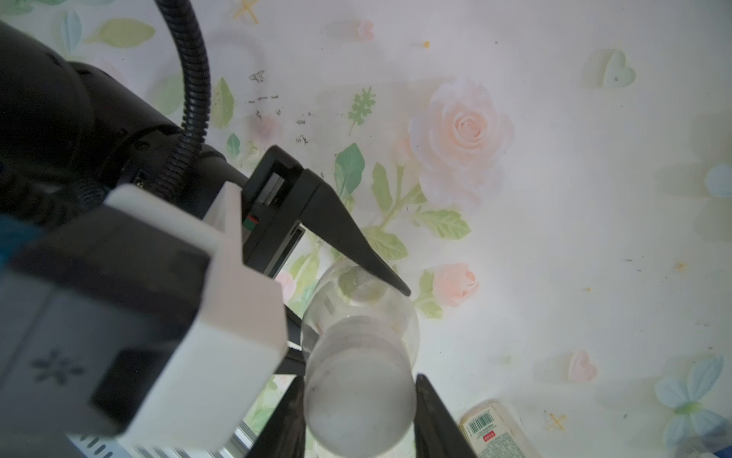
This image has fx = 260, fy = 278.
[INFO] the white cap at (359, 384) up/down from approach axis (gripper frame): up by 1.1 cm
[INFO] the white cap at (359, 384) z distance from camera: 8.4 cm
